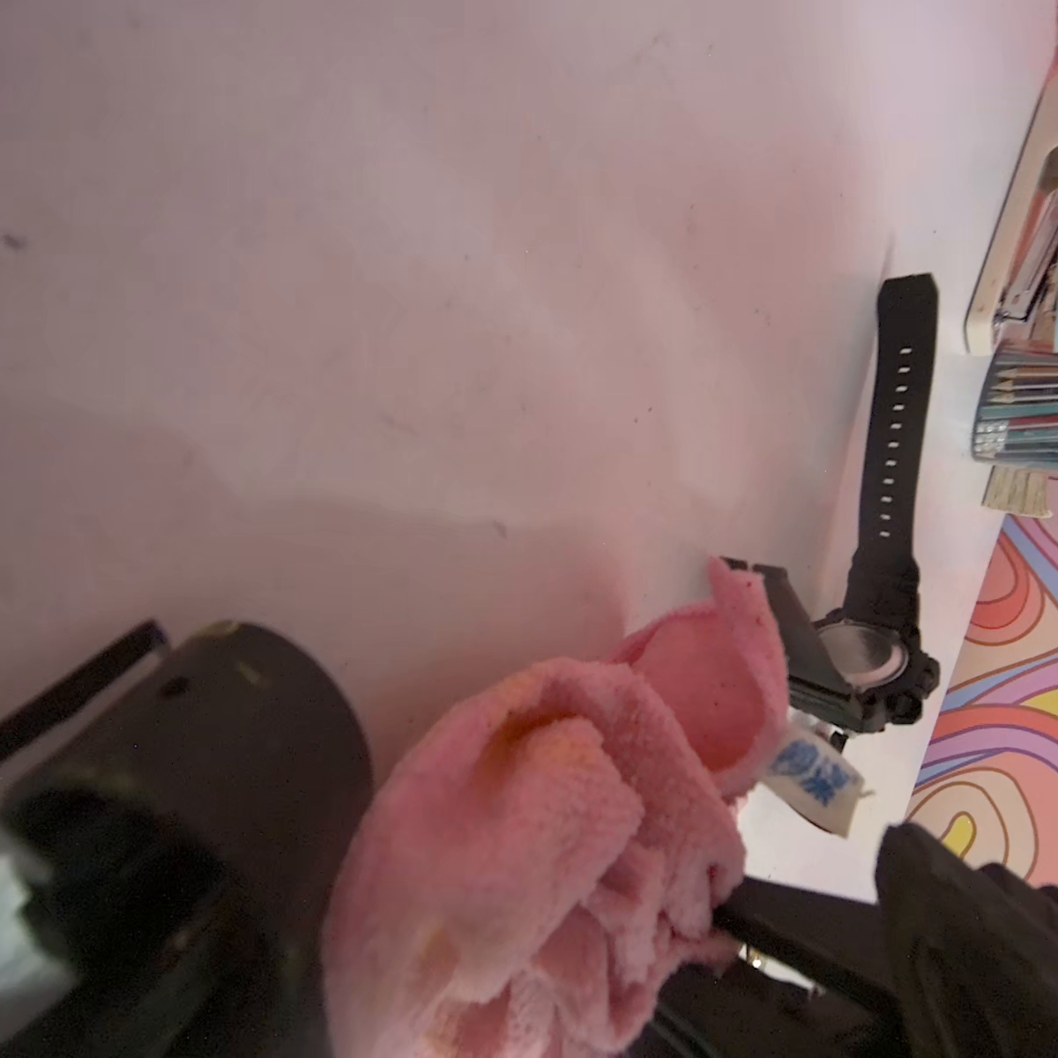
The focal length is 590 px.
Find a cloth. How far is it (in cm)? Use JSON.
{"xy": [545, 853], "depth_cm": 8.5}
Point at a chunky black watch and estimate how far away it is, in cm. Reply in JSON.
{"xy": [862, 674], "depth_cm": 21.7}
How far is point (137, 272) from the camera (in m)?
0.07
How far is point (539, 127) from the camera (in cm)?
9.7
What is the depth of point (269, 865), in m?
0.07
